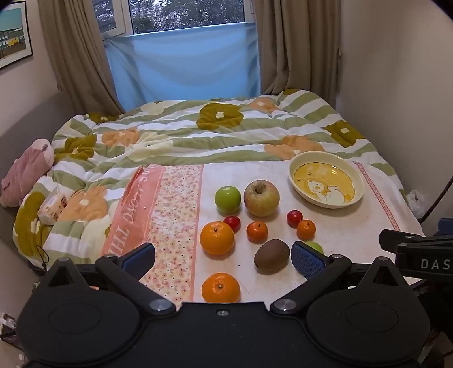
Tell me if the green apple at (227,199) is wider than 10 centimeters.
No.
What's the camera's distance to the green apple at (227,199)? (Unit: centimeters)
42.5 centimeters.
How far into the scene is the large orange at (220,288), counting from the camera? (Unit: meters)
0.292 meters.
